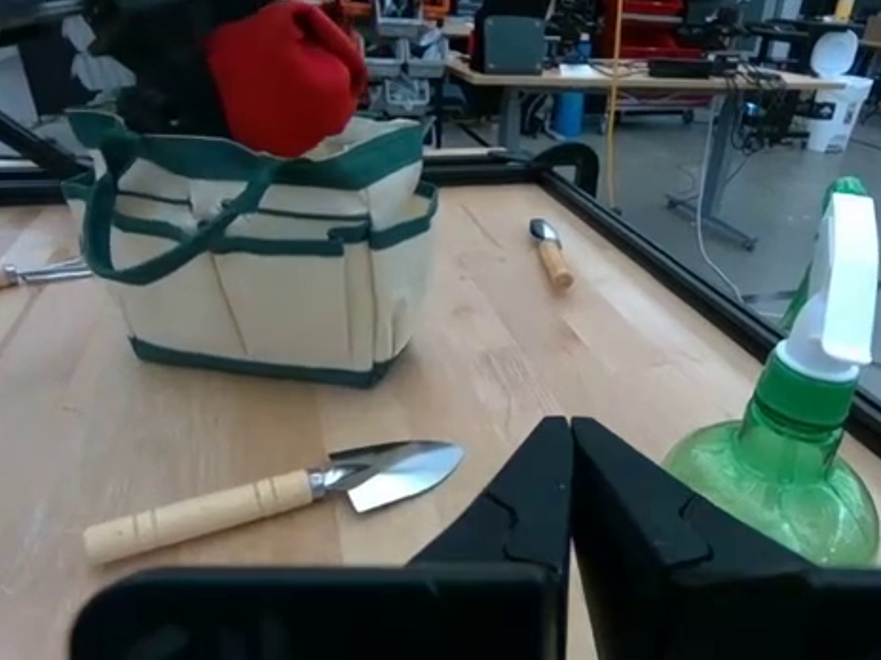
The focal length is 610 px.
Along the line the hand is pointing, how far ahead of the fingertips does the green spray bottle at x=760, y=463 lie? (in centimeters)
9.8
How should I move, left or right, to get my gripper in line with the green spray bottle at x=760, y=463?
right
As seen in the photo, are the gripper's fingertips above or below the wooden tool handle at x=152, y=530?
above
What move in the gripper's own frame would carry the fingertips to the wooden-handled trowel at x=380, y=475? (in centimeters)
left: 7.4, down: 12.0, forward: 17.0
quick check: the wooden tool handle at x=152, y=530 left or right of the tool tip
left
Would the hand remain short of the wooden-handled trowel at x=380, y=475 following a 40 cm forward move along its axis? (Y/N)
N
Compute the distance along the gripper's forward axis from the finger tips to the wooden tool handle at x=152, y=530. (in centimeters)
11.8
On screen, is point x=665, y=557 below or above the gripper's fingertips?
below
